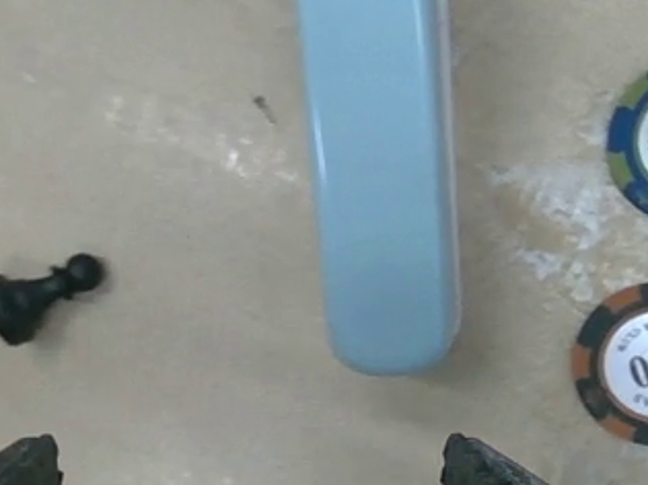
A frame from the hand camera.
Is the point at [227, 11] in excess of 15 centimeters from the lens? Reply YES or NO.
YES.
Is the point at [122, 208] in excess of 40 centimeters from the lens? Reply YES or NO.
NO.
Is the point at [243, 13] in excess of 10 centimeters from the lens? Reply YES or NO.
YES.
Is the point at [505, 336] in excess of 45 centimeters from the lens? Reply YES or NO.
NO.
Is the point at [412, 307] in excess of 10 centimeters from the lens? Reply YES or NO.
YES.
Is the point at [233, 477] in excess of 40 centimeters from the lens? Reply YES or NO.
NO.
